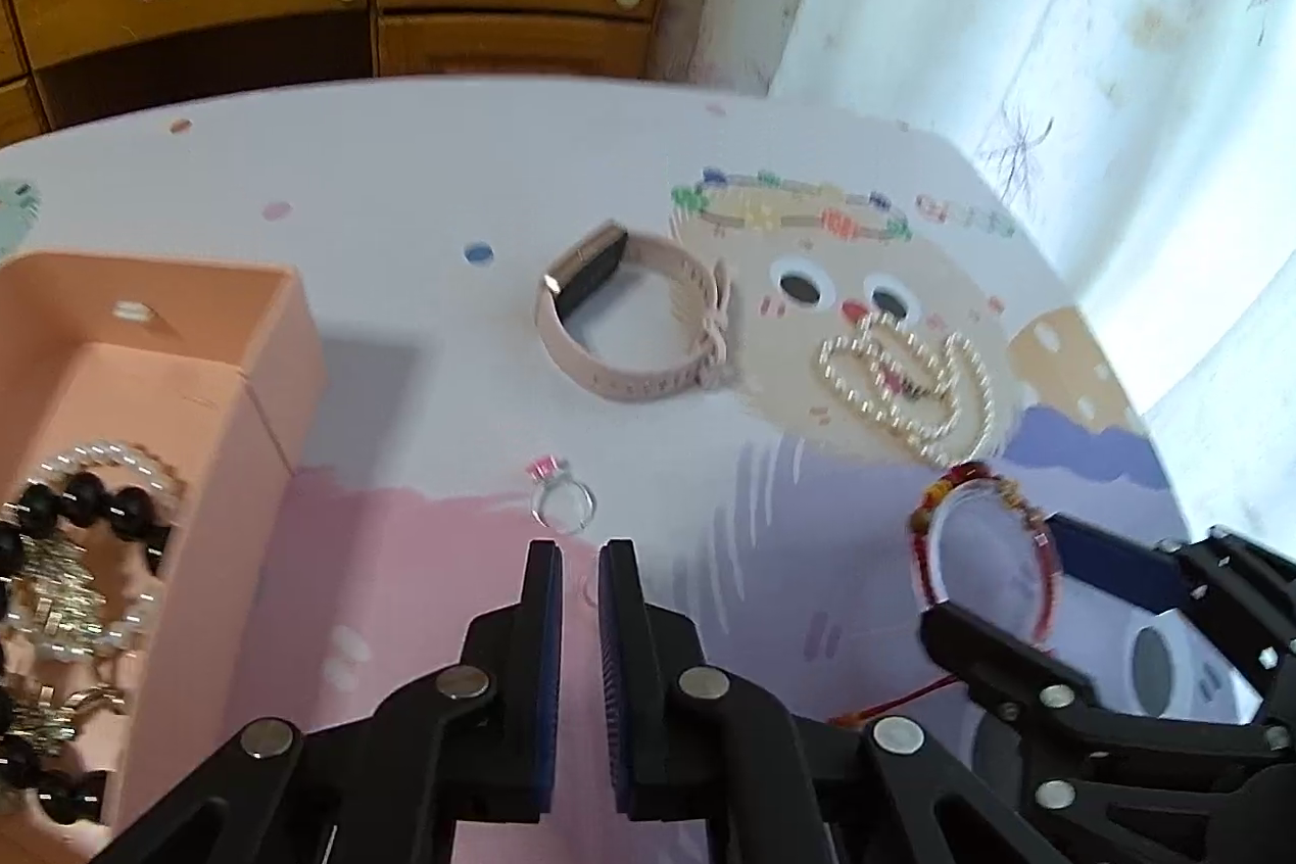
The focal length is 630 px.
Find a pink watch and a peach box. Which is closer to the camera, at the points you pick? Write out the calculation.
Pink watch: at (596, 255), depth ≈ 20.2 cm
Peach box: at (35, 367), depth ≈ 16.5 cm
Comparison: 16.5 < 20.2
Answer: peach box
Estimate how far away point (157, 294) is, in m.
0.158
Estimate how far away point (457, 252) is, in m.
0.226
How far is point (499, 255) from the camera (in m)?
0.228
